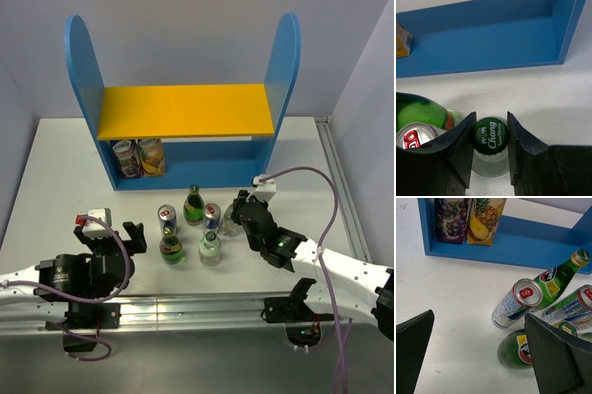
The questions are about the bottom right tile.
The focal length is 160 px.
Q1. What is the separation between the fingertips and the can @ (516, 302), in centimeters? Reply in plain English.
A1. The straight-line distance between the gripper tips and the can @ (516, 302) is 12.4 cm.

Q2. Gripper needs to go left or right to reach the green bottle @ (516, 351)? Reply in plain English.
A2. Relative to the end effector, the green bottle @ (516, 351) falls on the right.

Q3. In the approach direction, what's the distance between the fingertips and the green bottle @ (516, 351), in centimeters? Reply in plain English.
A3. Looking down the gripper's axis, the fingertips are behind the green bottle @ (516, 351) by 1.3 cm.

